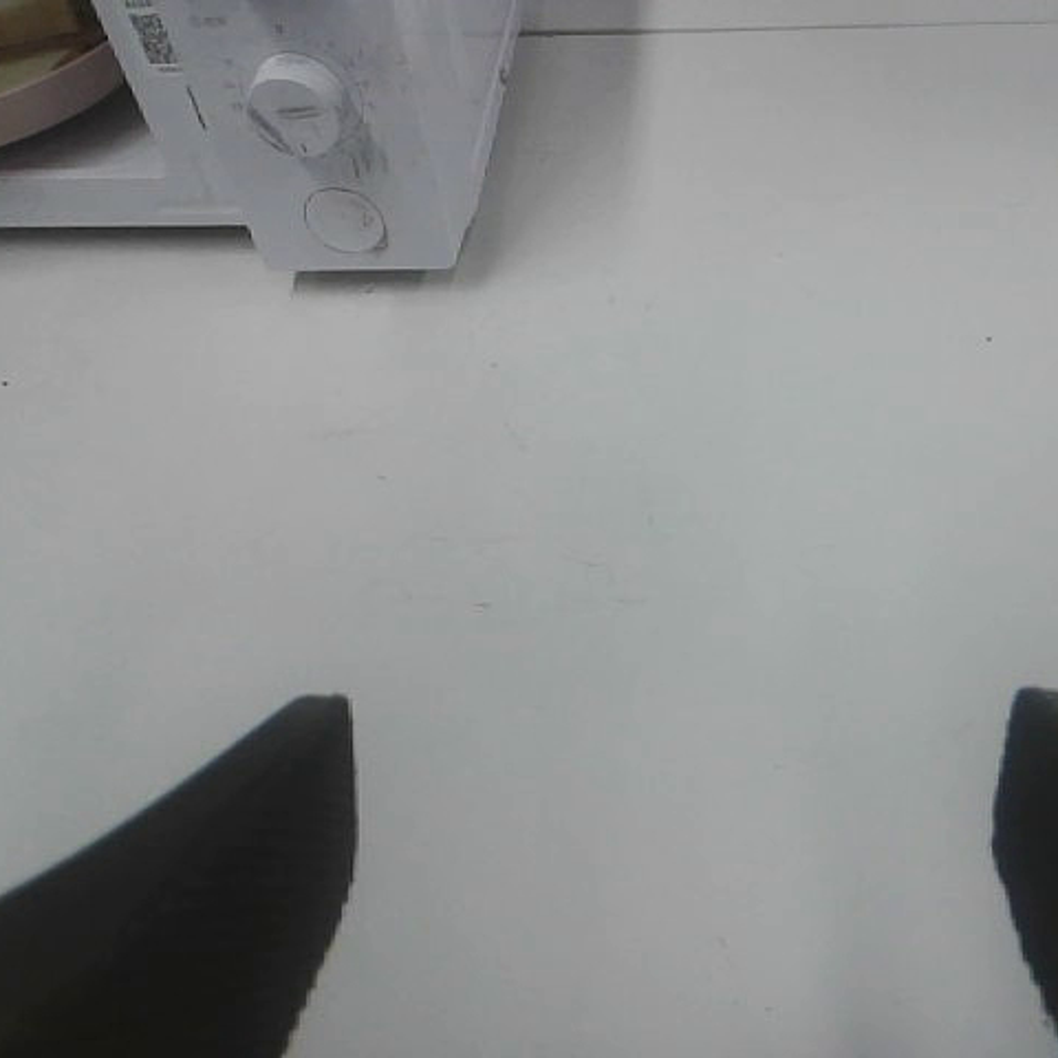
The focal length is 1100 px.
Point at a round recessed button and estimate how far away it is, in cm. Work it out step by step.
Location: (347, 221)
Endpoints: (307, 221), (382, 221)
Apparent span = 382 - 307 = 75 px
Physical span ≈ 3.4 cm
Depth = focal length · physical span / apparent span = 1100 · 3.4 / 75 = 49.9 cm
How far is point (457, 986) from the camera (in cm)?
33.6
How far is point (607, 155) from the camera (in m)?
0.61
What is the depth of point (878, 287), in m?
0.53
